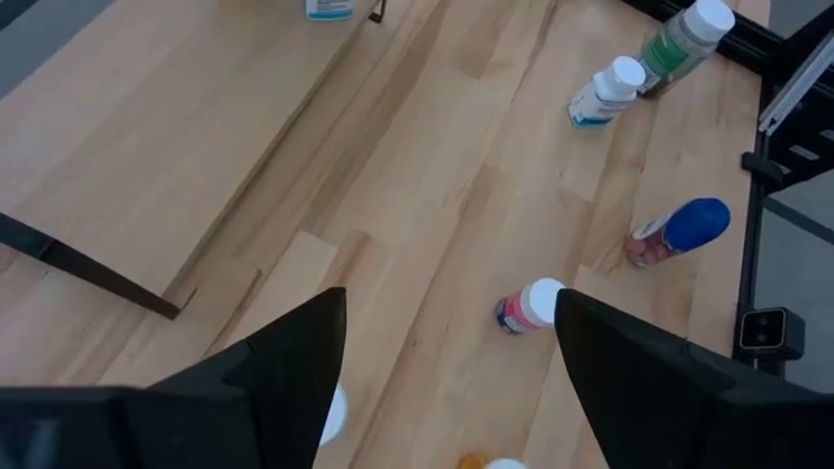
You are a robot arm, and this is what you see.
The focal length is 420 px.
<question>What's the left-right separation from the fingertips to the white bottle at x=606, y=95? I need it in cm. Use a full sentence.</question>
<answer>The side offset from the fingertips to the white bottle at x=606, y=95 works out to 19.7 cm right.</answer>
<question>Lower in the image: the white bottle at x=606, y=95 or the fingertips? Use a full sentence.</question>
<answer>The fingertips are lower in the image.</answer>
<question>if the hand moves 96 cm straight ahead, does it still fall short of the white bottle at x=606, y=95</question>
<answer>no</answer>
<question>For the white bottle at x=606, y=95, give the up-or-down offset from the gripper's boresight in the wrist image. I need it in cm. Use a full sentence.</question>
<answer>To line the gripper up with the white bottle at x=606, y=95 in its own frame, it must move 4.5 cm up.</answer>
